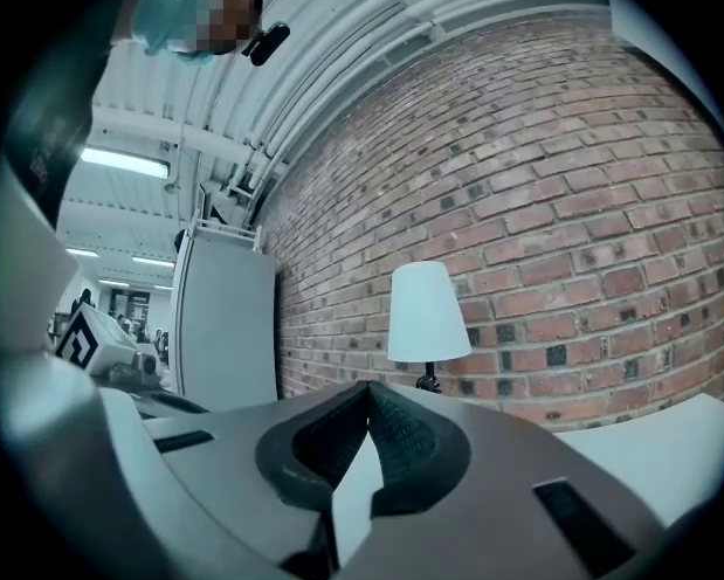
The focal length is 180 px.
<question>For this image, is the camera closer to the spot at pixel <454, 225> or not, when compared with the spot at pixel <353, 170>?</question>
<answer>yes</answer>
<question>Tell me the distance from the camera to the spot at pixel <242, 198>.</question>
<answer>186.4 cm</answer>
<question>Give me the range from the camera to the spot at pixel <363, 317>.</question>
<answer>59.0 cm</answer>
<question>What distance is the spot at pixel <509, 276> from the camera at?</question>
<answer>31.4 cm</answer>
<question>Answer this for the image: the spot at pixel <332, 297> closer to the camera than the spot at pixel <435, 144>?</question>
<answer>no</answer>
